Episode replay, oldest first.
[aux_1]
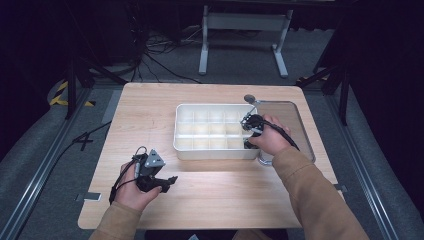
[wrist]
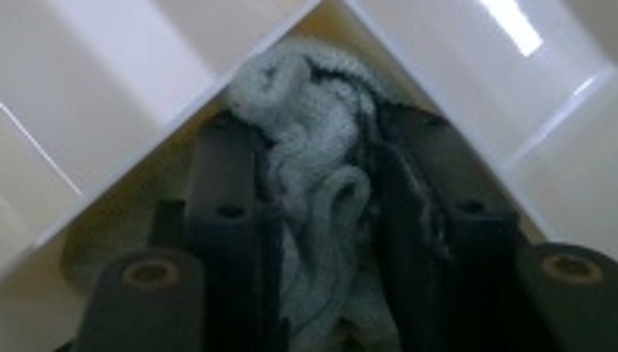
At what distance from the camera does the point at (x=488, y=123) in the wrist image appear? 14.4 cm
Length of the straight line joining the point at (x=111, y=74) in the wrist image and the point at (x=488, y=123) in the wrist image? 7.8 cm
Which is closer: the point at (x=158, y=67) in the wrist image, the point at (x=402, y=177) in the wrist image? the point at (x=402, y=177) in the wrist image
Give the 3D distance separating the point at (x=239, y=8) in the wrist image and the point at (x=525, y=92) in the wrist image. 6.2 cm
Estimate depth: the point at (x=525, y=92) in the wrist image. 14.4 cm
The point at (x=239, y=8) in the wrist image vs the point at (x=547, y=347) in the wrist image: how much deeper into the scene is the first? 7.3 cm
